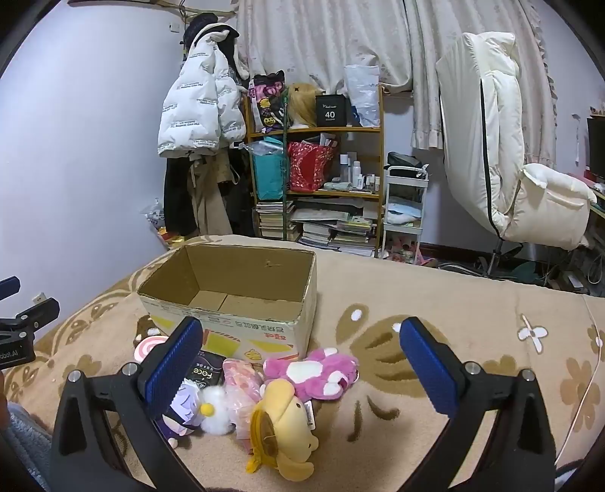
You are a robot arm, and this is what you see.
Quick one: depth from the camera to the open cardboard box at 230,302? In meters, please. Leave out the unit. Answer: 0.419
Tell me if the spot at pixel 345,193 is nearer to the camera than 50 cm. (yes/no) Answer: No
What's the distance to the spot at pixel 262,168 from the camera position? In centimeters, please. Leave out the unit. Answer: 113.3
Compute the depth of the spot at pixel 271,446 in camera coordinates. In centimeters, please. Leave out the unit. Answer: 15.4
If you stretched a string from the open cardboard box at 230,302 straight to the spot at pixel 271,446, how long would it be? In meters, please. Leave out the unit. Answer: 0.296
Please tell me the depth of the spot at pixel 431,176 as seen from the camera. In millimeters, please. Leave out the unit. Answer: 1140
